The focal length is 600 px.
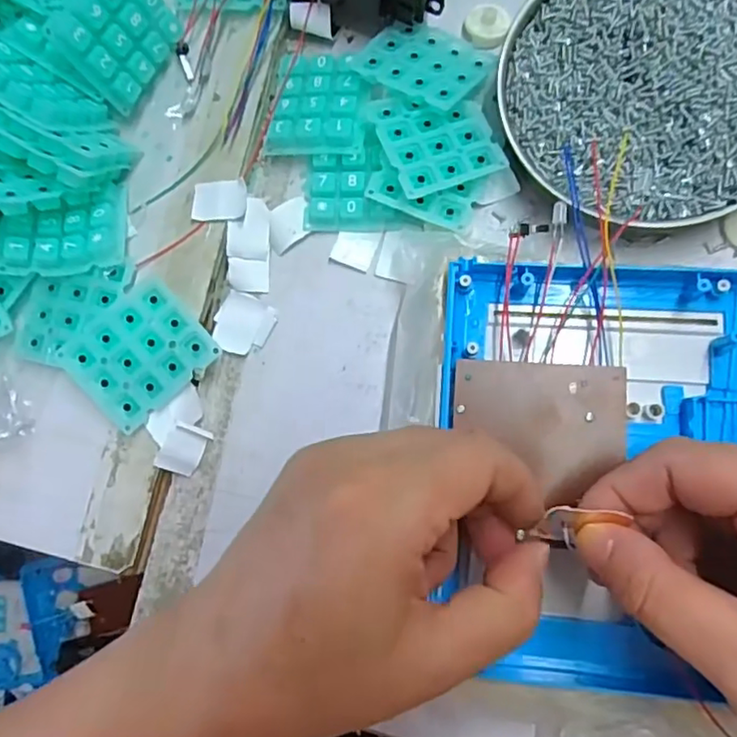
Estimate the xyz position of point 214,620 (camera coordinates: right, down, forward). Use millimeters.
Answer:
(-45, 74, 176)

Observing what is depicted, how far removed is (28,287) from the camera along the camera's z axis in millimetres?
297

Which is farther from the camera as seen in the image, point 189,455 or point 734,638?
point 189,455

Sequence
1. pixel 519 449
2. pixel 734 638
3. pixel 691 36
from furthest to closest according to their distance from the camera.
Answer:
pixel 691 36 → pixel 519 449 → pixel 734 638

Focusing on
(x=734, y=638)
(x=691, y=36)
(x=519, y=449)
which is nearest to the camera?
(x=734, y=638)

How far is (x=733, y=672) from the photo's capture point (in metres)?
0.159

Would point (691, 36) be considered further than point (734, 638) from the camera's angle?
Yes

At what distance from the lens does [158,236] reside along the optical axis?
0.305 metres

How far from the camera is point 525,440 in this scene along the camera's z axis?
24.4 cm

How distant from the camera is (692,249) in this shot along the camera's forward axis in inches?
11.23

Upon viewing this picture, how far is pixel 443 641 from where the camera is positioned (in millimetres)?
171

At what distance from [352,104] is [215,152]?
74 millimetres

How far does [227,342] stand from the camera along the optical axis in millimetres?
300

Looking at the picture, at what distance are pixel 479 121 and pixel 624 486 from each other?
0.181 metres

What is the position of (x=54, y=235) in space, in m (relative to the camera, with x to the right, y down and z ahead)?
(-0.151, -0.064, 0.290)

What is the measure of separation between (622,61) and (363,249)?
0.485 feet

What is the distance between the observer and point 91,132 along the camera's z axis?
0.954 ft

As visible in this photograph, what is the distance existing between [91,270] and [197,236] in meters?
0.053

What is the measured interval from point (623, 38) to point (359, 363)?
0.637 ft

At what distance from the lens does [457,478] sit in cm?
17.1

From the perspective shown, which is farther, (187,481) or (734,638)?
(187,481)

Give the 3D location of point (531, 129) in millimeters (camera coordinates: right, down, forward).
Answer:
(76, -111, 281)

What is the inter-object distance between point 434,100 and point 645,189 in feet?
0.340
